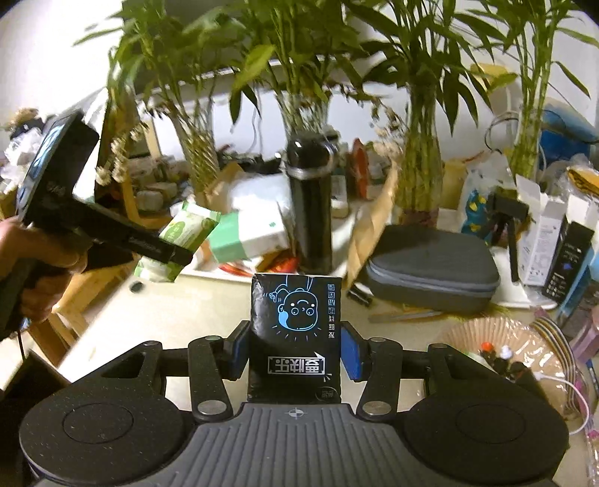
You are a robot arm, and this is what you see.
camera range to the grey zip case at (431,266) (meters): 0.37
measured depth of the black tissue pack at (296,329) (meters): 0.13
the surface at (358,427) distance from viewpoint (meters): 0.05
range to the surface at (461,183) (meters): 0.61
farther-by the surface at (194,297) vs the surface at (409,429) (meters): 0.44
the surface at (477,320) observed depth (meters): 0.34
